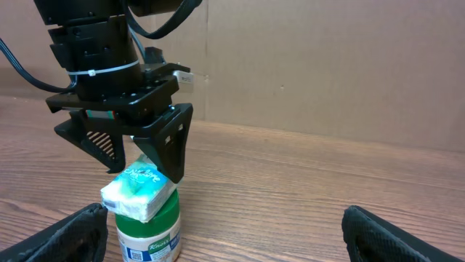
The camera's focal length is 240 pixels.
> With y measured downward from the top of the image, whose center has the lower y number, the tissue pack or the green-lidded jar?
The tissue pack
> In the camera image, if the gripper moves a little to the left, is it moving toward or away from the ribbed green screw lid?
Toward
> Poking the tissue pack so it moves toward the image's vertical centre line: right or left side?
Left
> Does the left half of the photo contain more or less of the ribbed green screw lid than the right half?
More
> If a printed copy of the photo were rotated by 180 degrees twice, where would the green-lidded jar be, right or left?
Left
